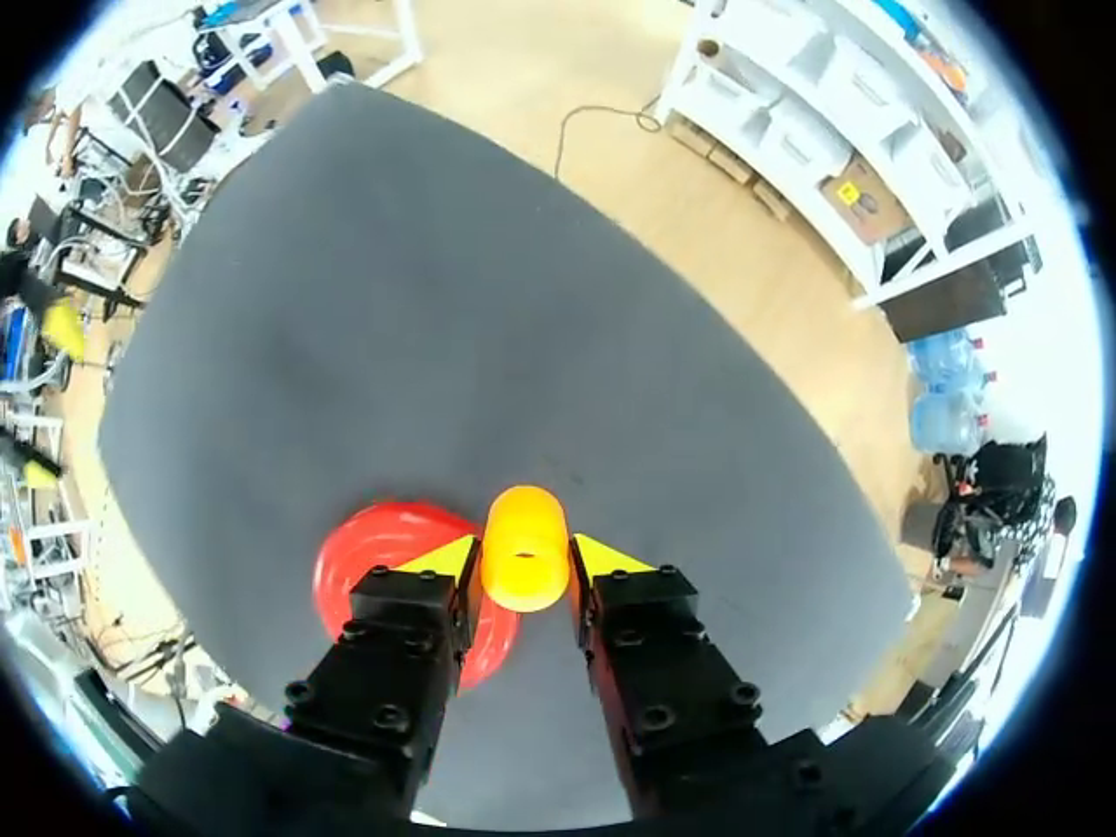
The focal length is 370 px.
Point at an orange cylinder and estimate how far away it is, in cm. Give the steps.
Location: (525, 546)
Opposite edges: (483, 549), (569, 549)
Apparent size = 569 - 483 = 86 px
Real size ≈ 2.6 cm
Depth = focal length × real size / apparent size = 370 × 2.6 / 86 = 11.2 cm
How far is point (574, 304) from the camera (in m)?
0.279
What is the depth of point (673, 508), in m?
0.274
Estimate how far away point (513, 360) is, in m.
0.276
